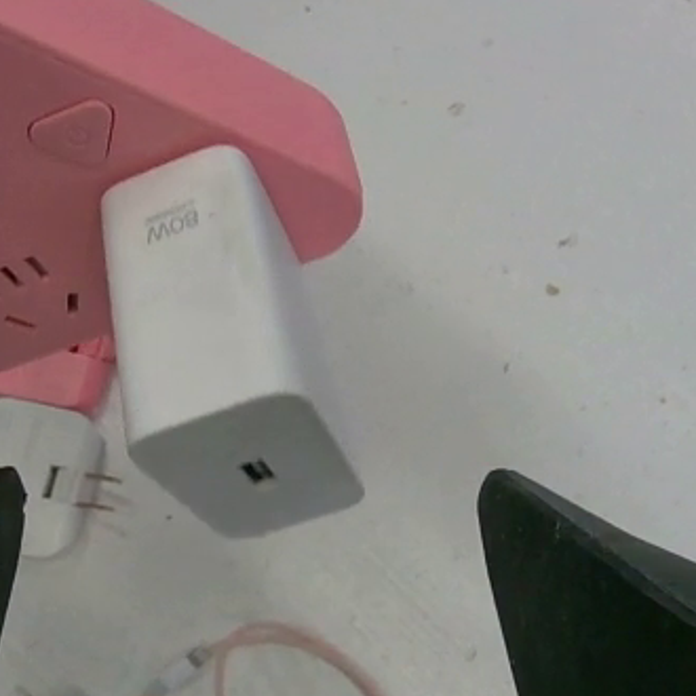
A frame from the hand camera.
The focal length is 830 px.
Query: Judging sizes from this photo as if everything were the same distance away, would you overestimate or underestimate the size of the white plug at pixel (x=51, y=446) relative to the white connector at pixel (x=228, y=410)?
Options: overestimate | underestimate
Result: underestimate
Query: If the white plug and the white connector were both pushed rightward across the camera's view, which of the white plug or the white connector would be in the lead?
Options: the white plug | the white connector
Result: the white connector
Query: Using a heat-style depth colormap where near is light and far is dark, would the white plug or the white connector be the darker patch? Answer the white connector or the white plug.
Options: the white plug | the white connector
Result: the white plug
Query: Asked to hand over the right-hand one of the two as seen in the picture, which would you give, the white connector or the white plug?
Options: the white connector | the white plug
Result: the white connector
